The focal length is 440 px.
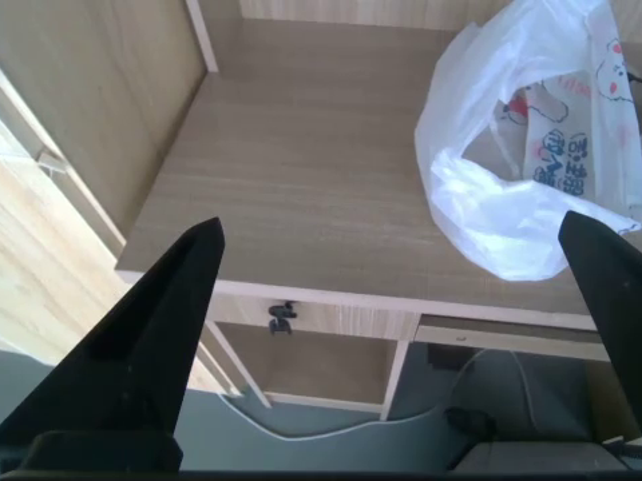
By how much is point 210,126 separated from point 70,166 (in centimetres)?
19.0

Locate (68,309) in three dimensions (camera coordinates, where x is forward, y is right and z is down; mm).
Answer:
(710, -391, 108)

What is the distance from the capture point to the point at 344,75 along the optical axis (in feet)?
2.057

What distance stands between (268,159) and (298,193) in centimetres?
6.6

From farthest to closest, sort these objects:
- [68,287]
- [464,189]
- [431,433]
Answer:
[431,433], [68,287], [464,189]

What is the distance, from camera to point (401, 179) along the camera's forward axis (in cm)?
51.2

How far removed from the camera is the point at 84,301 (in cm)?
66.7

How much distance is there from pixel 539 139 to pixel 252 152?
347 millimetres

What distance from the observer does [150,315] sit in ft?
0.297

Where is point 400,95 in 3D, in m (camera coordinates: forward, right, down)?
(0.599, 0.107, -0.195)

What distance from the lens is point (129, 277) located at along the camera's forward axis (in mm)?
465

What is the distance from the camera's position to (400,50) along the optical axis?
2.159 feet

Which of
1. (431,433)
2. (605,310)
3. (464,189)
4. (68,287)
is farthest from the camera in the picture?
(431,433)

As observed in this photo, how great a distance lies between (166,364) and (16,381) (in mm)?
1313

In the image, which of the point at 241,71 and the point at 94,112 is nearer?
the point at 94,112

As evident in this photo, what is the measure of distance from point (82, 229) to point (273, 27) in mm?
424

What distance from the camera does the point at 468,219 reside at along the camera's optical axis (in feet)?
1.204

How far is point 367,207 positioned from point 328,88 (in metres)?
0.213

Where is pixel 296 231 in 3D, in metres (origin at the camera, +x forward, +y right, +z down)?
(0.474, -0.026, -0.008)

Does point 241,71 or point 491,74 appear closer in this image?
point 491,74

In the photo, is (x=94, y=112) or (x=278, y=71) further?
(x=278, y=71)

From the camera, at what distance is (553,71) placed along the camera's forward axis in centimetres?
53.2

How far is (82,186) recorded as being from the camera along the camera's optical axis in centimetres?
44.6
